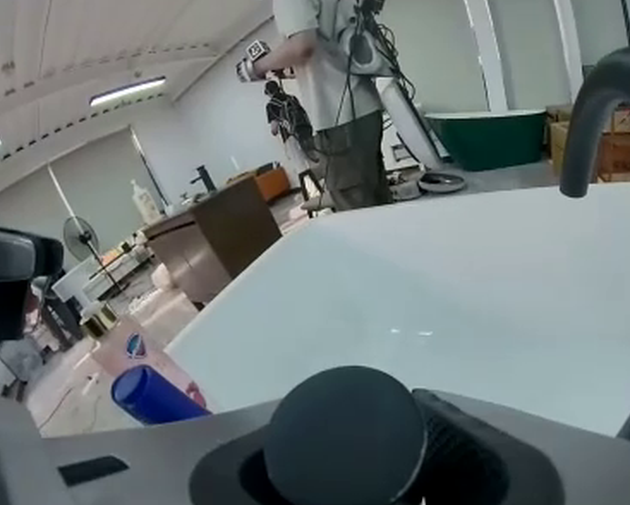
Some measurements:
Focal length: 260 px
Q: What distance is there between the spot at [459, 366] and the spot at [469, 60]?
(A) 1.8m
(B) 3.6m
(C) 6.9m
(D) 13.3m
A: B
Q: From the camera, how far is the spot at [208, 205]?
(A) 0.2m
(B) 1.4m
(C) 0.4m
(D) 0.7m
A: B
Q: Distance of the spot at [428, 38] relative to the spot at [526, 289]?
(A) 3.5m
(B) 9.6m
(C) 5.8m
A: A
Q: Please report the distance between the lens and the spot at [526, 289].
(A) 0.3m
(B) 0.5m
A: B
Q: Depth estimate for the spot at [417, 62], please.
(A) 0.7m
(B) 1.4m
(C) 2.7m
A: C
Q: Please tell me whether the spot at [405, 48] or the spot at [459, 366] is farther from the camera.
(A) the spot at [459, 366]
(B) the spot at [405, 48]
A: B
